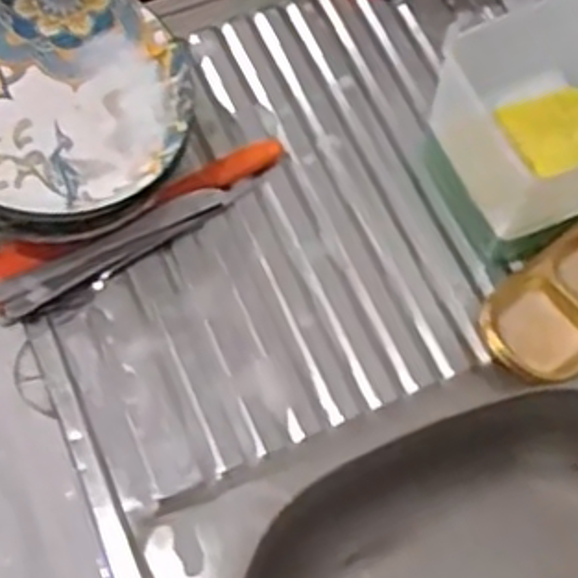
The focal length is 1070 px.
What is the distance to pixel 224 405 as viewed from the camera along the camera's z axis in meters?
0.813

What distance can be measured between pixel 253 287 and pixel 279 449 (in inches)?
4.89

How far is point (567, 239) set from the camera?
84.0 cm

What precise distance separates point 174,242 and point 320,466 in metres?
0.207

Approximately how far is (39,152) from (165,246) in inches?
4.94

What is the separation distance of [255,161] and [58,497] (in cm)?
30.5

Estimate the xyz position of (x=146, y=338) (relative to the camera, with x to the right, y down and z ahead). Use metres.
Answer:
(-0.108, 0.038, 0.818)

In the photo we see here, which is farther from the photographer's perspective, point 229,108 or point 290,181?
point 229,108

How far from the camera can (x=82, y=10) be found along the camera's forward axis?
2.766 feet

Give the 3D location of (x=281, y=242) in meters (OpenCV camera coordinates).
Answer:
(-0.006, -0.037, 0.858)

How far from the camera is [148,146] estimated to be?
818 millimetres

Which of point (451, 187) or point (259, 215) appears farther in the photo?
point (451, 187)

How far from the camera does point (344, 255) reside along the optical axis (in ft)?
2.792

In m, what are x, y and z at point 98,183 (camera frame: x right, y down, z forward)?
(-0.142, -0.078, 0.791)

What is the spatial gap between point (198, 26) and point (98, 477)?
419 mm

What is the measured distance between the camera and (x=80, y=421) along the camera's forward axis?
0.791 metres

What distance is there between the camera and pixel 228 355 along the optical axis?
0.809 meters

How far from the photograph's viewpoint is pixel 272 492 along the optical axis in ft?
2.563

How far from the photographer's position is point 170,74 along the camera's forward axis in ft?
2.754

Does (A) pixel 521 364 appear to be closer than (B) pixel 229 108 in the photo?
Yes

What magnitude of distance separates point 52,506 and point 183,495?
0.093 m
